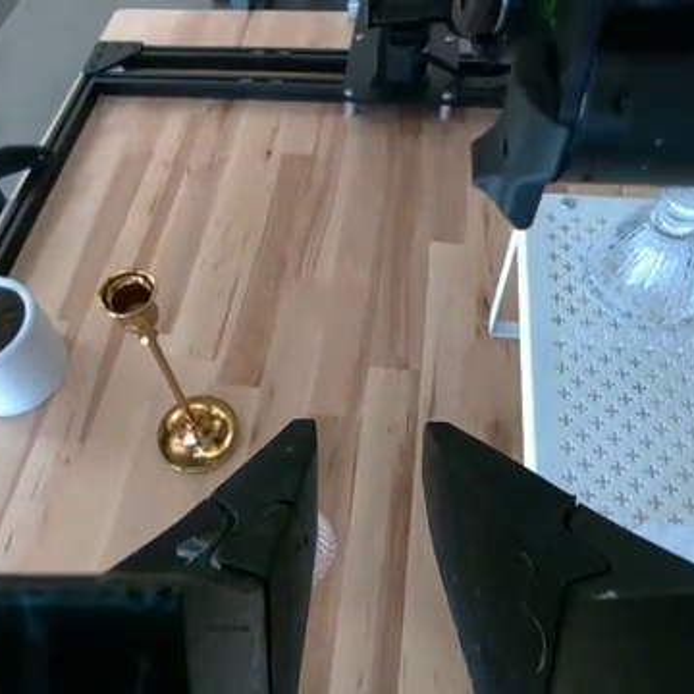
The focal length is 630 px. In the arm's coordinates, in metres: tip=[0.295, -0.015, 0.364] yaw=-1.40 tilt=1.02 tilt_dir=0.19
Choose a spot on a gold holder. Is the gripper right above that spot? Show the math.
Gold holder: pixel (197, 432)
Going straight down, the gripper lands: below the image
Offset right in the image ≈ -0.118 m
Offset up in the image ≈ 0.208 m
Image right, in the arm's axes = (cos(yaw), sin(yaw)) = (cos(-1.40), sin(-1.40)) = (0.170, -0.985)
Image up, in the arm's axes = (-sin(yaw), cos(yaw)) = (0.985, 0.170)
Move = offset right × image right + offset up × image up = -0.118 × (0.170, -0.985) + 0.208 × (0.985, 0.170) = (0.185, 0.152) m
Goal = tip + move = (0.295, -0.015) + (0.185, 0.152) = (0.480, 0.137) m
Length of the move = √(0.185² + 0.152²) = 0.239 m
Lined up (within 0.02 m)? 0.239 ≥ 0.02, so no
